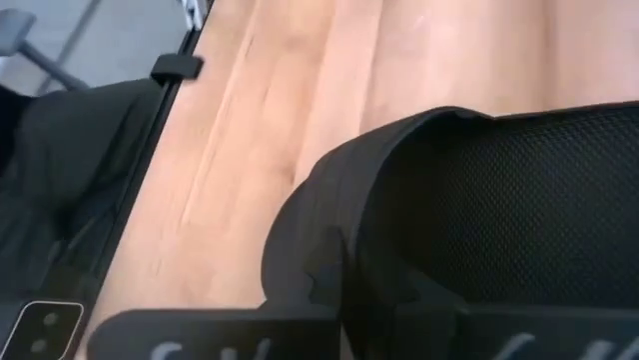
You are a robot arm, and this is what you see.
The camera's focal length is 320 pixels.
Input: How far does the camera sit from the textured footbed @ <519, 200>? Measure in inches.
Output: Approximately 5.0 inches.
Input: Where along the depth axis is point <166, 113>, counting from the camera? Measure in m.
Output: Approximately 0.322 metres.
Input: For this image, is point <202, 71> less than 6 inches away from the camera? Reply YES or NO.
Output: NO.
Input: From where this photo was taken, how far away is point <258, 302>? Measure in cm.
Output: Approximately 22.8 centimetres.
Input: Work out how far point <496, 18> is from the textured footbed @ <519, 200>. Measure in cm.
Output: Approximately 20.5 centimetres.
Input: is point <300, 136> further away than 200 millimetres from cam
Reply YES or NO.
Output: YES.
